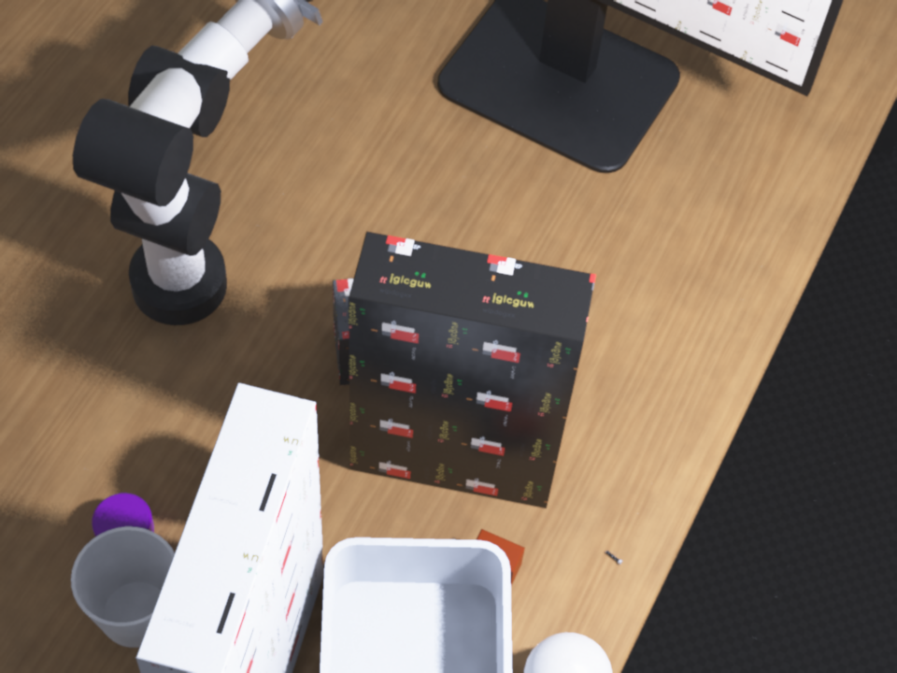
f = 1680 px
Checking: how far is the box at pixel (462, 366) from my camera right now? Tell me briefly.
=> 4.4 feet, roughly.
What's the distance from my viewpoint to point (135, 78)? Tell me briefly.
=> Roughly 5.3 feet from the viewpoint.
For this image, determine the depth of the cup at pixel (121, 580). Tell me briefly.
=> Close to 4.8 feet.
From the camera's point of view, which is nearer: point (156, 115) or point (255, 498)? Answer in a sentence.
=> Point (255, 498) is in front.
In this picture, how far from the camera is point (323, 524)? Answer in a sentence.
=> The depth is 4.9 feet.
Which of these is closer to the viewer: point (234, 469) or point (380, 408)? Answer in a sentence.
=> I'd say point (234, 469).
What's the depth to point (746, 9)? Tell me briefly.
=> About 5.1 feet.
